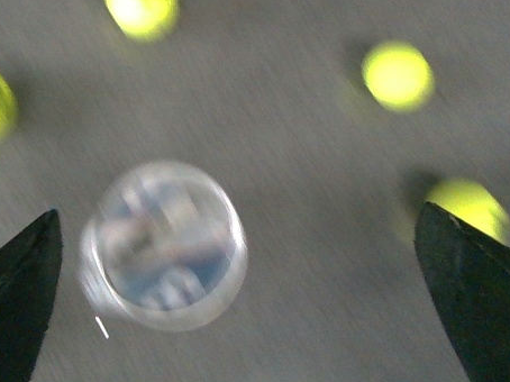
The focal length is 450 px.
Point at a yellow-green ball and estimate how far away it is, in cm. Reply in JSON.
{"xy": [398, 75], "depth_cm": 47.7}
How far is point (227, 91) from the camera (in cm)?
50.1
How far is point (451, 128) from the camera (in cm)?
56.3
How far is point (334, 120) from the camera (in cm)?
52.4
